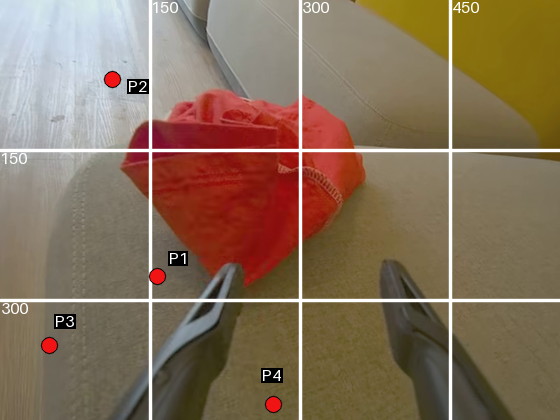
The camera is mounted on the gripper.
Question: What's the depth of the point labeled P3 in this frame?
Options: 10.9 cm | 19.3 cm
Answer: 19.3 cm

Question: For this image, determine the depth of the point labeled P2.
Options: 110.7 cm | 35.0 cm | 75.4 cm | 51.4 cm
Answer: 110.7 cm

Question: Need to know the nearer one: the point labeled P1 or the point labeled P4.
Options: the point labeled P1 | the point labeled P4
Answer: the point labeled P4

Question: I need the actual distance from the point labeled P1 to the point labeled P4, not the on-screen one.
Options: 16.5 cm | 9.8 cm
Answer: 9.8 cm

